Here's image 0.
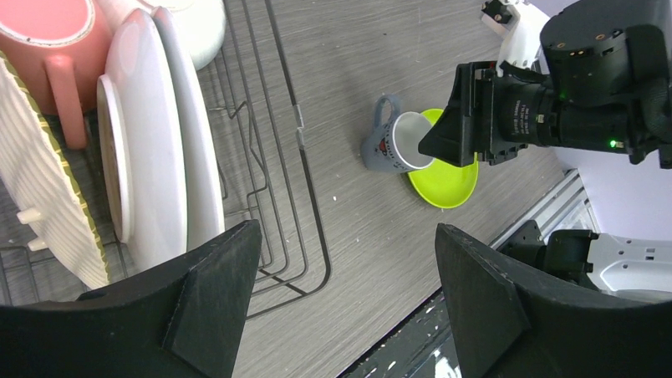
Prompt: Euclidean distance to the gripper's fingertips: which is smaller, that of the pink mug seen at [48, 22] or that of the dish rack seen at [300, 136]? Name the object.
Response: pink mug

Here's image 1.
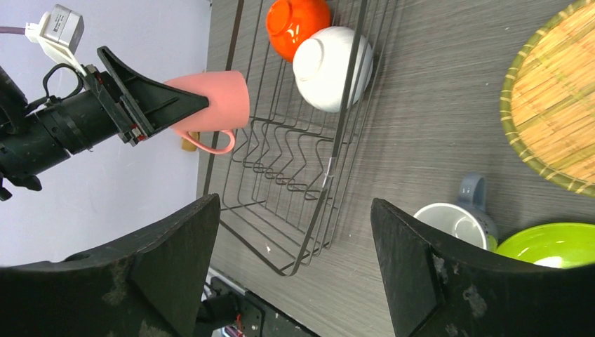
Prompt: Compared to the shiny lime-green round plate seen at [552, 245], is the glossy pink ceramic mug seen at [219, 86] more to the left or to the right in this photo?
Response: left

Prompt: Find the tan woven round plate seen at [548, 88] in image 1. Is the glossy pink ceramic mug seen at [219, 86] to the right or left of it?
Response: left

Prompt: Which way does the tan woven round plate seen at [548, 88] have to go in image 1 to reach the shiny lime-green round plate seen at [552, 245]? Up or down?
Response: down

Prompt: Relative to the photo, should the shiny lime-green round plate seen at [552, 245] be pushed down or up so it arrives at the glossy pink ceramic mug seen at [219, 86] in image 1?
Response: up

